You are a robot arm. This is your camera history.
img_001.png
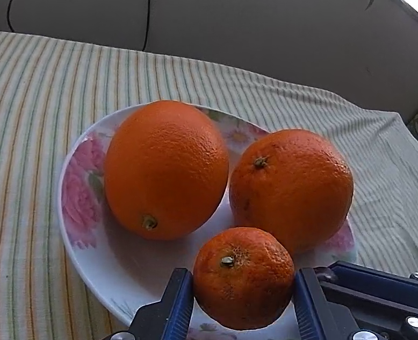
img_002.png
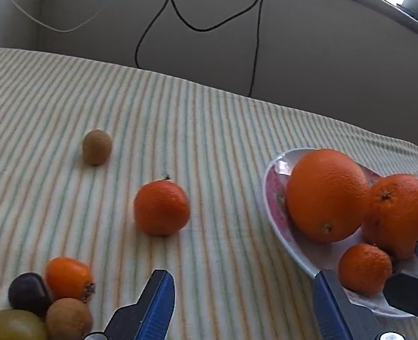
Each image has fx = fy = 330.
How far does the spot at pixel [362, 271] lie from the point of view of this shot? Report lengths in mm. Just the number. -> 192
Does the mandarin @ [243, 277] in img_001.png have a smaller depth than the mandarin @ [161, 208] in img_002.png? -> yes
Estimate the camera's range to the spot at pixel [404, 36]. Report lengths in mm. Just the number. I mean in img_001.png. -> 584
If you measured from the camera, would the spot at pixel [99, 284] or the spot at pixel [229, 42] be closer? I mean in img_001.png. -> spot at pixel [99, 284]
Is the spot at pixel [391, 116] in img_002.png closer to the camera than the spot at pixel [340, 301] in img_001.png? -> no
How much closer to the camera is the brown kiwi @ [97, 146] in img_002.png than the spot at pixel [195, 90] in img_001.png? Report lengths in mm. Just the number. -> 66
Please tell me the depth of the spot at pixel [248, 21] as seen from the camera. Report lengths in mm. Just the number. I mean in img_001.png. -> 526
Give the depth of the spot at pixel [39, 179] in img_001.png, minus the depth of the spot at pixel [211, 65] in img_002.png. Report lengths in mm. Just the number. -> -396
